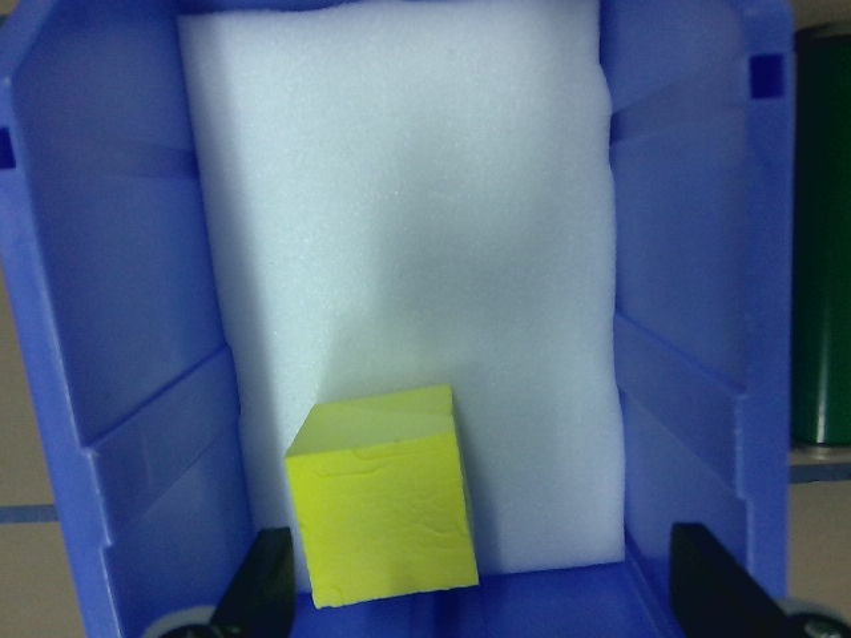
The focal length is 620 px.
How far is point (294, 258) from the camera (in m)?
0.264
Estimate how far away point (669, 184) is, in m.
0.201
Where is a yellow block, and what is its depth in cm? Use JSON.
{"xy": [374, 464], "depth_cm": 21.5}
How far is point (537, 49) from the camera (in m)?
0.246
